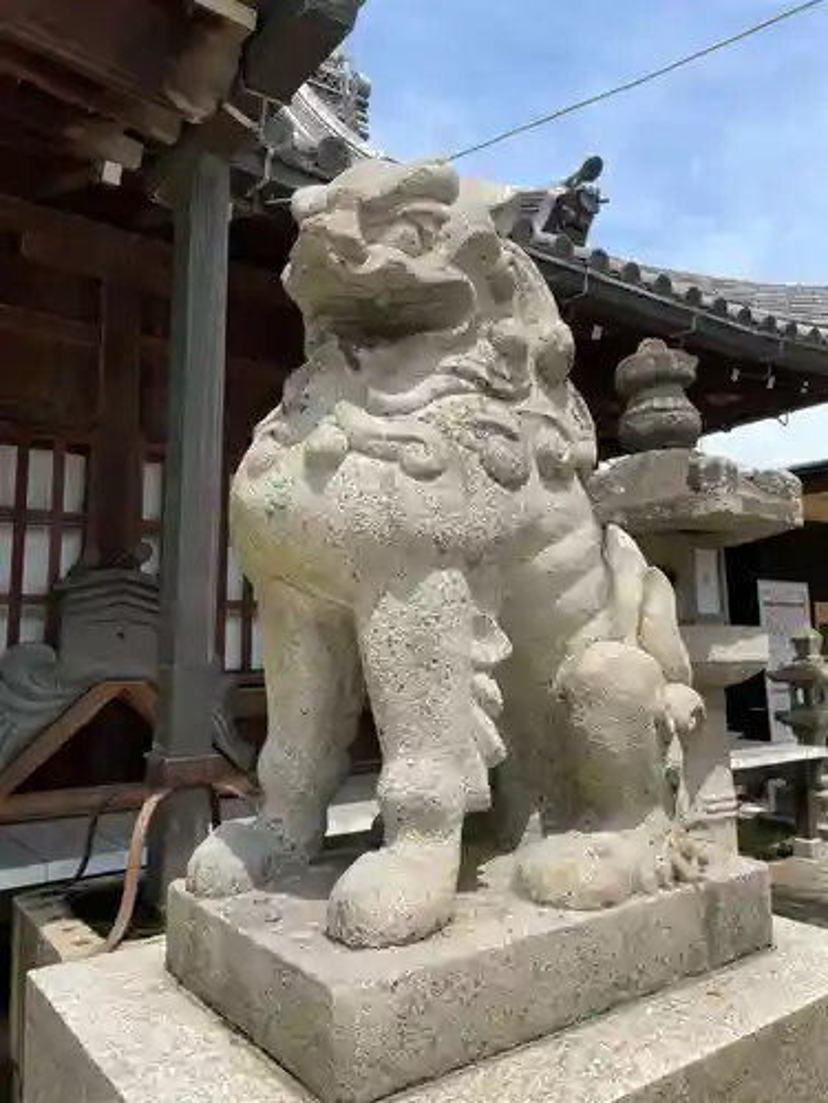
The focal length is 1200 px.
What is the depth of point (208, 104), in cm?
299.9
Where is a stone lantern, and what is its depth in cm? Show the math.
Position in the image: (692, 548)
Opposite edges: (661, 340), (736, 848)
Span in the image = √((736 - 661)² + (848 - 340)²) = 514 px
True span ≈ 144.1 cm
Distance from the camera = focal length · true span / span in the image = 1200 · 144.1 / 514 = 336.4 cm
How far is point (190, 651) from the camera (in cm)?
302.2
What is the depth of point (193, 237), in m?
3.149
